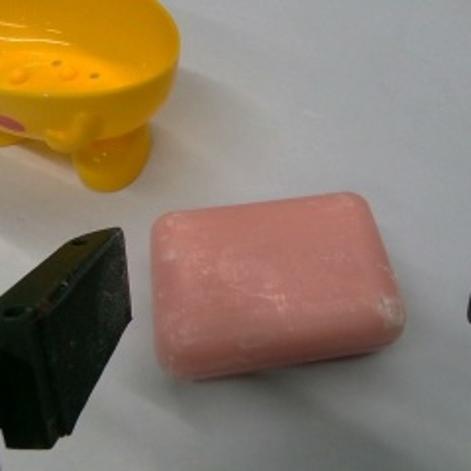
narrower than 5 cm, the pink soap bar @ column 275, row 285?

No

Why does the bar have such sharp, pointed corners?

It doesn't; its corners are rounded.

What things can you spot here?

A soap-like bar, a footed dish, gripper parts and a pale surface.

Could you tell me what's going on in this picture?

A pink bar with rounded corners, which looks like soap, lies on a pale, plain surface. Behind it to the left is part of a shiny yellow dish with stubby feet and holes in its bottom. A dark gripper finger reaches in from the left edge, with a sliver of another dark part at the right edge.

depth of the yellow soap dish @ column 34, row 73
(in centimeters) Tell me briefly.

The yellow soap dish @ column 34, row 73 sits about 18 cm away.

